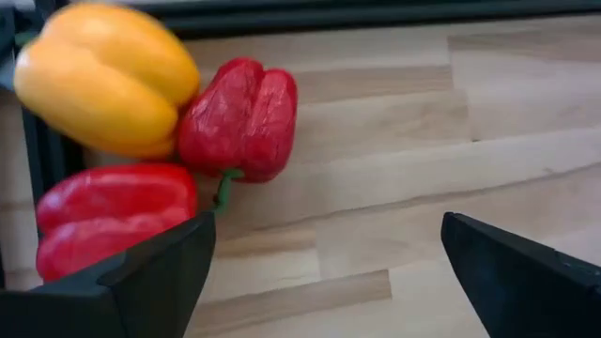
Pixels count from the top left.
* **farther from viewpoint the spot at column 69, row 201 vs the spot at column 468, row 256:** The spot at column 69, row 201
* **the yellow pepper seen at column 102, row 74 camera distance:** 14.0 centimeters
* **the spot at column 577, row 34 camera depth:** 26.3 centimeters
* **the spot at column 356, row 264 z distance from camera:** 23.2 centimeters
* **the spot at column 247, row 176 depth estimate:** 17.7 centimeters
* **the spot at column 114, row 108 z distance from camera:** 14.2 centimeters
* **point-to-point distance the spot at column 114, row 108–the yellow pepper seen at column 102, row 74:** 1.6 centimeters
